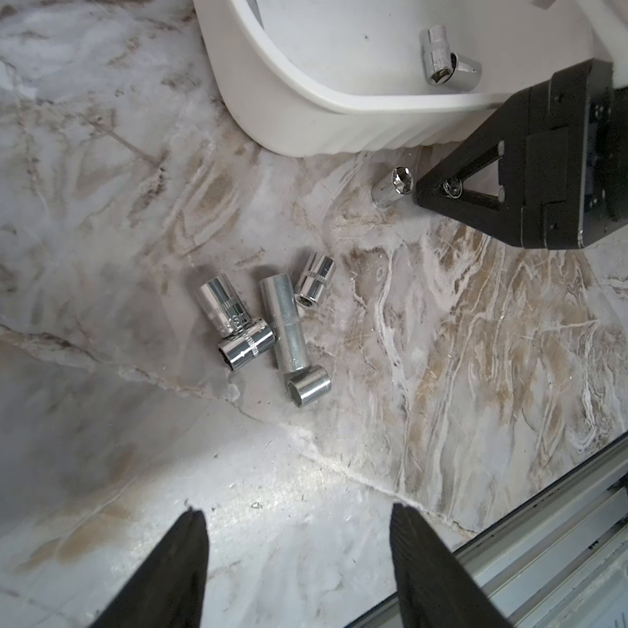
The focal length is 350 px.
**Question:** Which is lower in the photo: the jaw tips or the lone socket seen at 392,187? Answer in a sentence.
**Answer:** The jaw tips are lower in the photo.

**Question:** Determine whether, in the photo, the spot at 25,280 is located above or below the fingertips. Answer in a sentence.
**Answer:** The spot at 25,280 appears above the fingertips in the photo.

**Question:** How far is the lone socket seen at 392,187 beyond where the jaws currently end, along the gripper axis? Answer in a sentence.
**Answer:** Ignoring sideways offset, the lone socket seen at 392,187 is ahead of the fingertips along the tool axis by 0.163 m.

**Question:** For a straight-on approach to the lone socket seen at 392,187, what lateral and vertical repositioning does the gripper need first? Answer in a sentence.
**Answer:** In its own frame, the gripper should go toward the lone socket seen at 392,187 by 0.055 m to the right and 0.062 m up.

